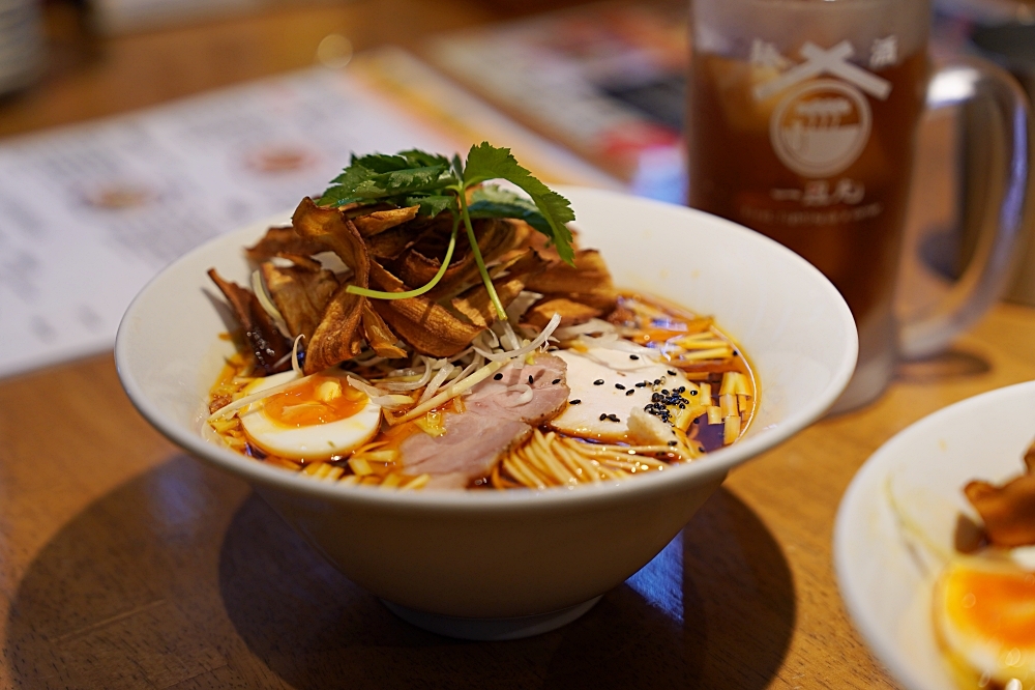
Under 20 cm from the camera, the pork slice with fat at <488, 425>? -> no
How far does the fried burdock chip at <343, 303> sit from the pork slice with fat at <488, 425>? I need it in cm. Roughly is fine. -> Close to 6 cm.
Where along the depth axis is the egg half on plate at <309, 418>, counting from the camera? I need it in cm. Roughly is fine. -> It's roughly 42 cm from the lens.
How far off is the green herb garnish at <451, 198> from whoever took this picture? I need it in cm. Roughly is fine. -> 43 cm from the camera.
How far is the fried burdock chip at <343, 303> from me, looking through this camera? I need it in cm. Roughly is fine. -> Depth: 43 cm.
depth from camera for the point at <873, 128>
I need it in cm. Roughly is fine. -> The depth is 49 cm.
